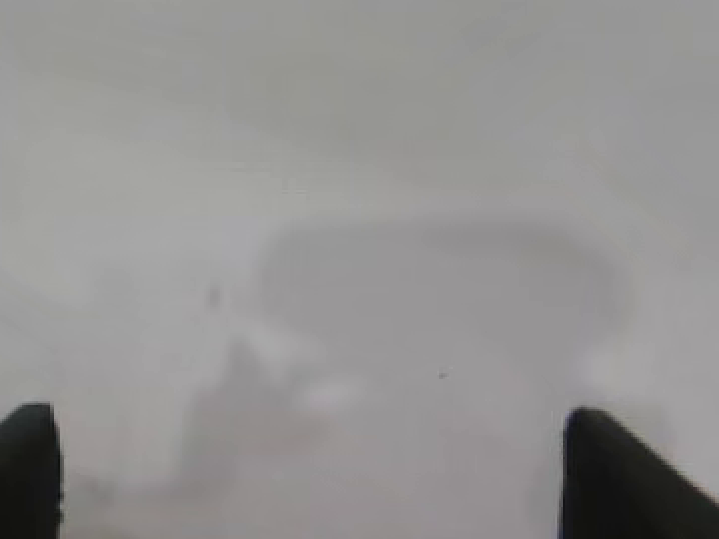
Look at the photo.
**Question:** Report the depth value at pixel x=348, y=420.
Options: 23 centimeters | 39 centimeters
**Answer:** 23 centimeters

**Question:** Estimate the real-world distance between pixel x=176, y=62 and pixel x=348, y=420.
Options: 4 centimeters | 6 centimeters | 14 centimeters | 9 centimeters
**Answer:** 9 centimeters

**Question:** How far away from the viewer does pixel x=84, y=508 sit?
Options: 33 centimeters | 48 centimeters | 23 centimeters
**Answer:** 23 centimeters

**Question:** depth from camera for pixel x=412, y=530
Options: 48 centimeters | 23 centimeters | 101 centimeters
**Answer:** 23 centimeters

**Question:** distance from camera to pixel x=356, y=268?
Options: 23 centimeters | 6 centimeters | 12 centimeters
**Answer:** 23 centimeters

